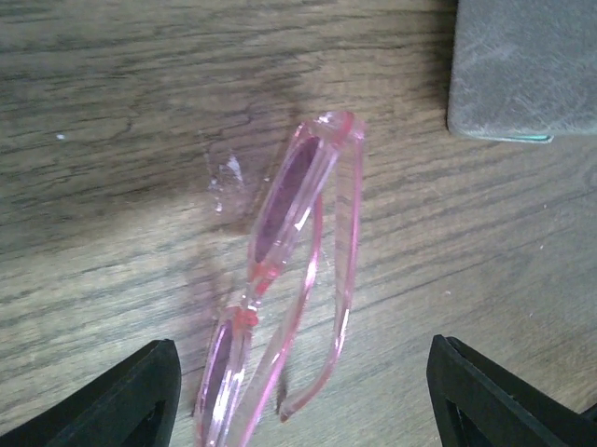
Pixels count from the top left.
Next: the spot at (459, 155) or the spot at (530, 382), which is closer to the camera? spot at (459, 155)
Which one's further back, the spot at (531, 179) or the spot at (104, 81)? spot at (531, 179)
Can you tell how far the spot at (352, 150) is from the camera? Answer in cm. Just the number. 16.5
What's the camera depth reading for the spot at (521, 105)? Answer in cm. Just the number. 13.5
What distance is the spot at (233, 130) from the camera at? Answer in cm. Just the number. 14.7
